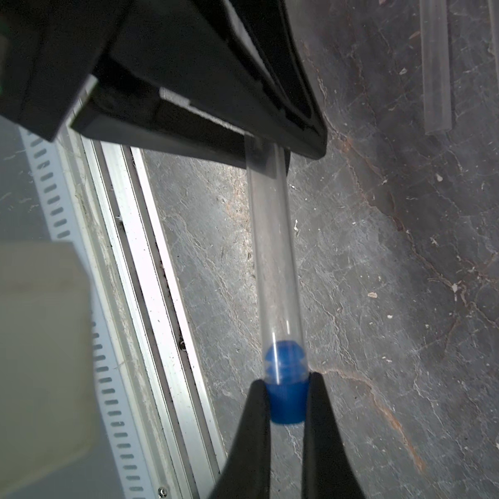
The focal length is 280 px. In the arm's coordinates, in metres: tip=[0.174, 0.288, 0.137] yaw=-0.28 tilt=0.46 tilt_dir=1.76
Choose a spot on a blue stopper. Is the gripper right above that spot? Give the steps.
Blue stopper: pixel (284, 359)
Where the gripper would land: (316, 302)
Error right in the image ≈ 0.002 m
Error up in the image ≈ 0.018 m (measured in the arm's xy plane; from this camera angle, the point appears below the landing spot)
Image right, in the arm's axes = (cos(yaw), sin(yaw)) = (cos(-0.28), sin(-0.28)) = (0.961, -0.276)
Image up, in the arm's axes = (-sin(yaw), cos(yaw)) = (0.276, 0.961)
Move = error right × image right + error up × image up = 0.002 × (0.961, -0.276) + 0.018 × (0.276, 0.961) = (0.007, 0.017) m
Target = tip + move = (0.174, 0.288) + (0.007, 0.017) = (0.181, 0.305) m
Distance to move = √(0.007² + 0.017²) = 0.018 m
Lined up (within 0.02 m)? 0.018 < 0.02, so yes
